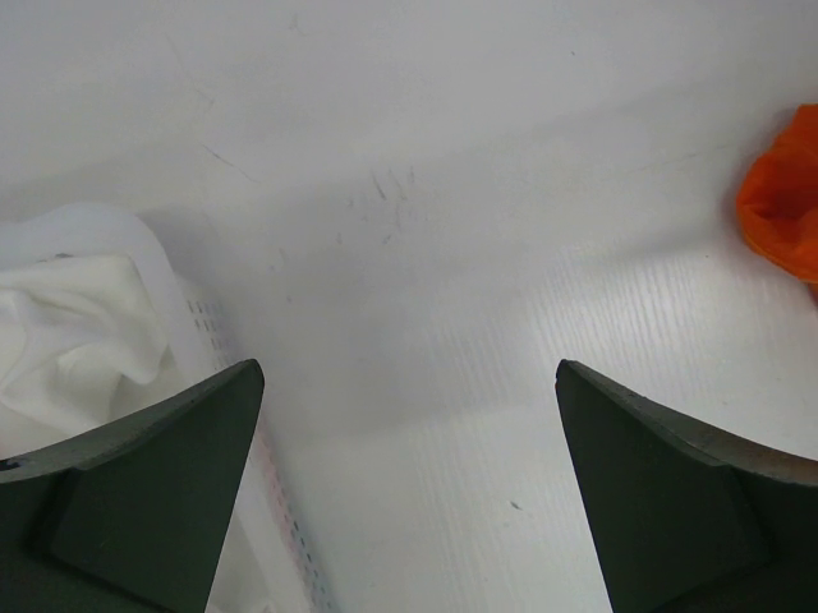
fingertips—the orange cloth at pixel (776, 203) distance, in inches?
9.2 in
